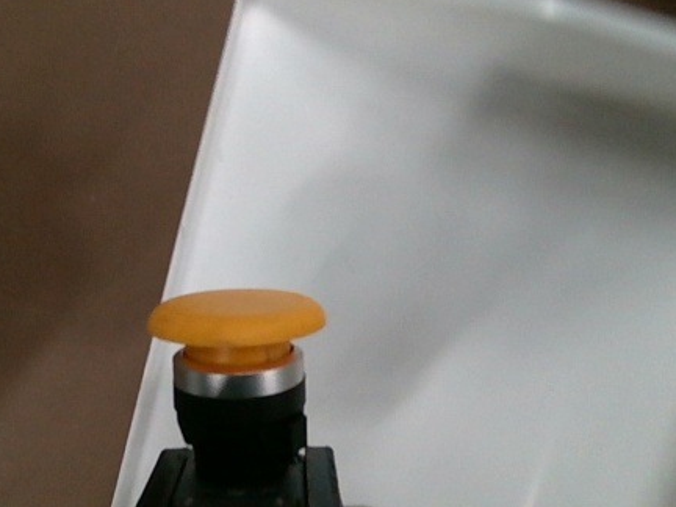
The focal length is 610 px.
How big is the depth gap between the open white drawer near (x=532, y=274) and the button near (x=237, y=390)? (Unit: cm) 13.7
How far apart are the button near (x=237, y=390) and the open white drawer near (x=532, y=274) in real space, point to point? (Unit: cm) 17.2
Depth reading at the surface at (x=520, y=174)? (Unit: cm) 25.4
Please report the distance between the lens and the surface at (x=492, y=32). (Unit: cm) 19.5
What's the z-distance of the surface at (x=263, y=155) from the camera? (Unit: cm) 23.8
The surface at (x=377, y=284) to the surface at (x=215, y=28), how far? (Unit: cm) 22.6
